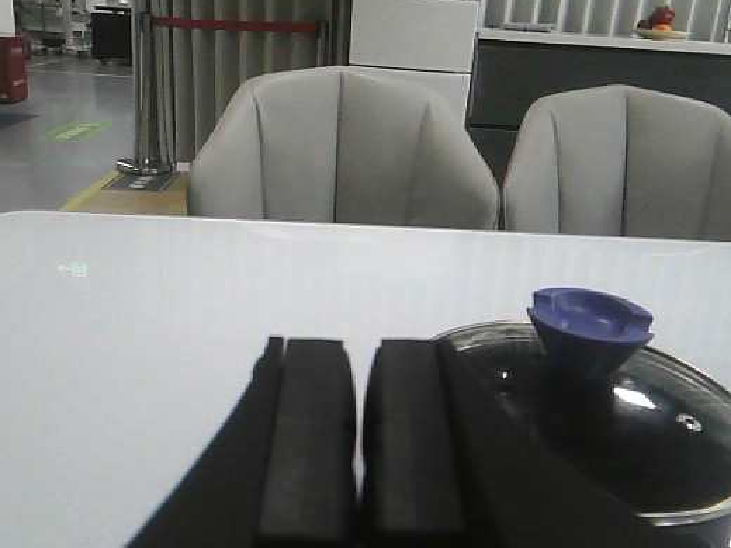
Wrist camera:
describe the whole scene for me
A white tabletop fills the foreground, with a shiny dark round lid with a blue-purple knob at the right and the gripper's black fingers at the bottom. Two padded grey chairs stand on the far side. Behind them are a curtain, a counter with what looks like fruit on it, and a barrier post with a red belt.

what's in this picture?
A robot gripper reaches over a white table toward a dark, rounded lid with a blue-purple knob, with grey chairs behind.

How far off is pixel (603, 524) from whoever took this picture in centimeters?
Around 7.2 cm

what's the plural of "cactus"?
It's "cacti", though "cactuses" is also accepted.

Does pixel (176, 387) fall at a range of less than 110 cm from the camera? Write 1 for yes and 0 for no.
1

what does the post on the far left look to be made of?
shiny metal

ok so pixel (458, 321) and the lidded pot located at (697, 524), which one is further away from the camera in this shot
Pixel (458, 321)

